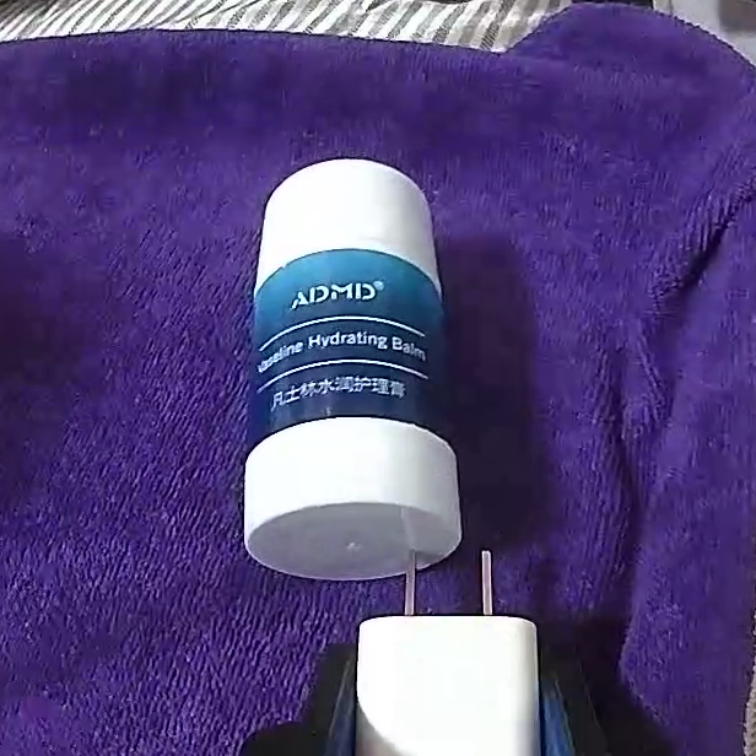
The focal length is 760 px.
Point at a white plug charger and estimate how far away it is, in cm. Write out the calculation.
Pixel: (444, 690)
Edges: (356, 684), (538, 684)
Size in the image = 538 − 356 = 182 px
Actual size ≈ 2.6 cm
Depth = focal length × actual size ÷ size in the image = 760 × 2.6 ÷ 182 = 10.9 cm
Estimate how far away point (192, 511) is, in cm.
14.4
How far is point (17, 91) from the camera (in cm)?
18.1
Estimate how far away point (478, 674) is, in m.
0.105
